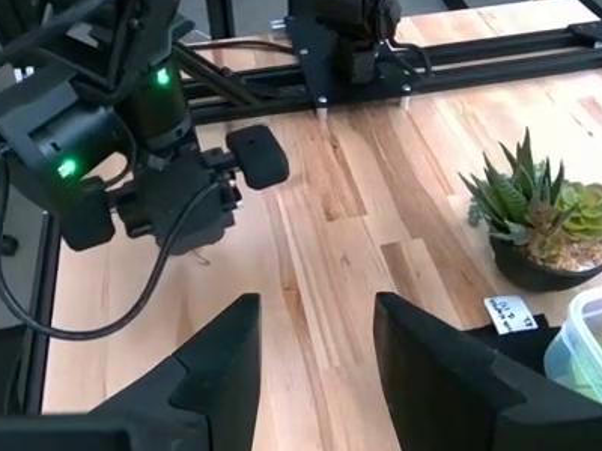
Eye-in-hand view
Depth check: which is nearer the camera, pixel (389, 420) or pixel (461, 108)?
pixel (389, 420)
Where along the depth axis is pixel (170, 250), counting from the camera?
33.6 cm
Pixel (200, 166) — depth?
34.2 cm
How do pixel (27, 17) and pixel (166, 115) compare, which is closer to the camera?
pixel (166, 115)
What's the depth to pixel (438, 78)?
64.3 cm
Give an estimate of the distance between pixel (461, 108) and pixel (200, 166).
40.5 cm
